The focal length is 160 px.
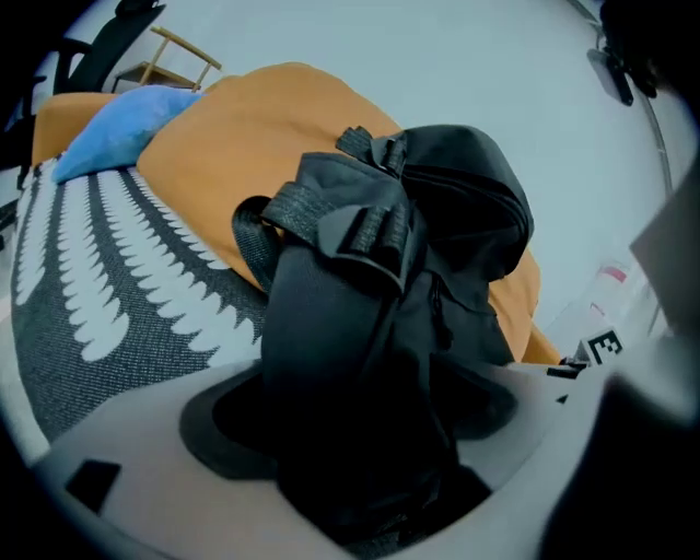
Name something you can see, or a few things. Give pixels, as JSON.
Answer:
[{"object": "whole blue pillow", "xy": [119, 126]}]

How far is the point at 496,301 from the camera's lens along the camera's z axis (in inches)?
11.78
